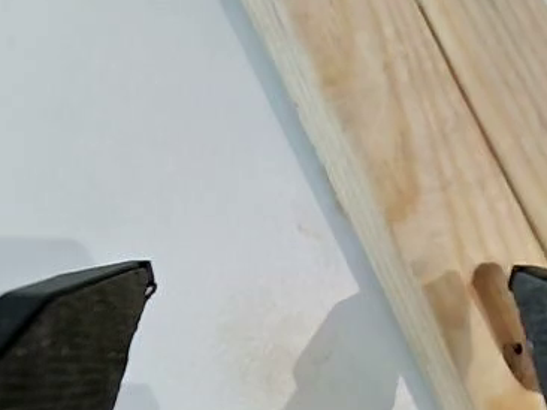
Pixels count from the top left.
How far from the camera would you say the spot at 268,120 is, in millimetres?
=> 129 mm
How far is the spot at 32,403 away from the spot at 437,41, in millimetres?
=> 115 mm
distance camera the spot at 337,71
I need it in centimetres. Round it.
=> 11 cm
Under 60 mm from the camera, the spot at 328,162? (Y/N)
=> N
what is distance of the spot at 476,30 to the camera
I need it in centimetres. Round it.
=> 12 cm
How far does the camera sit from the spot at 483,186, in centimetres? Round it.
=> 11 cm
